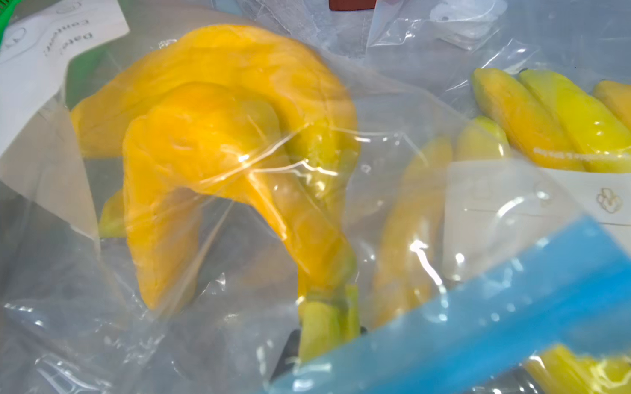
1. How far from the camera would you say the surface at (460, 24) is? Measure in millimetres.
Approximately 255 millimetres.
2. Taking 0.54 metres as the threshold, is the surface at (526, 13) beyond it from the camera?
No.
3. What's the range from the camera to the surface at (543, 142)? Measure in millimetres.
Approximately 171 millimetres.
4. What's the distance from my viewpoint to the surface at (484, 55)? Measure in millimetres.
Approximately 250 millimetres.
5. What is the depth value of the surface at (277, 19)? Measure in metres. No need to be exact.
Approximately 0.34 metres.
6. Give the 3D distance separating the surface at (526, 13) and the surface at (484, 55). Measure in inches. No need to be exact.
Approximately 3 inches.
